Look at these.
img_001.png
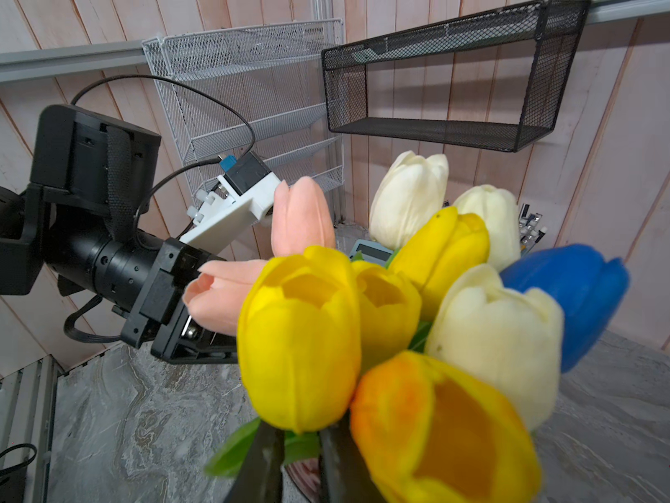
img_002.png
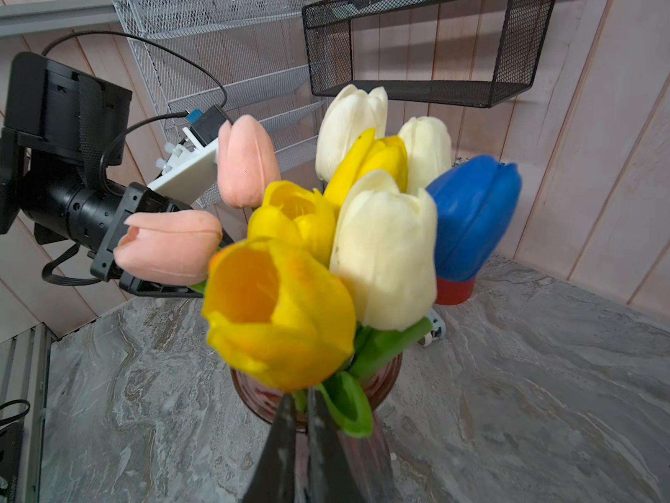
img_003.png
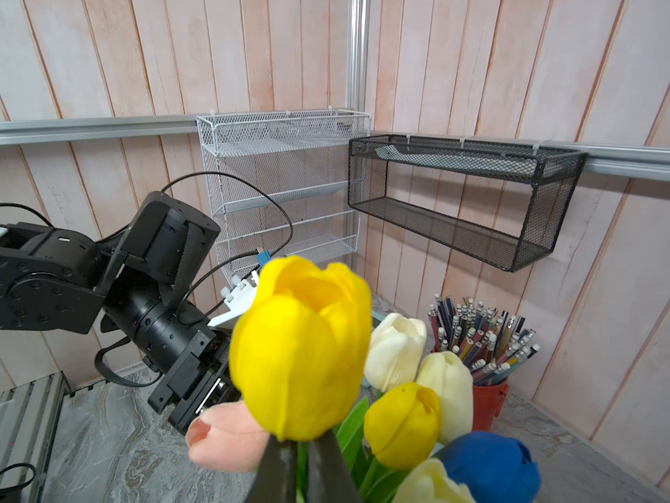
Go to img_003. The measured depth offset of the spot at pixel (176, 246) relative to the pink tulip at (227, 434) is 88 mm.
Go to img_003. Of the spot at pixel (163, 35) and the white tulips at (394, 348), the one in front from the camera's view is the white tulips at (394, 348).
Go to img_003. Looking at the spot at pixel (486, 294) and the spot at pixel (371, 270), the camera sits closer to the spot at pixel (486, 294).
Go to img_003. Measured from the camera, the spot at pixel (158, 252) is 228 mm away.
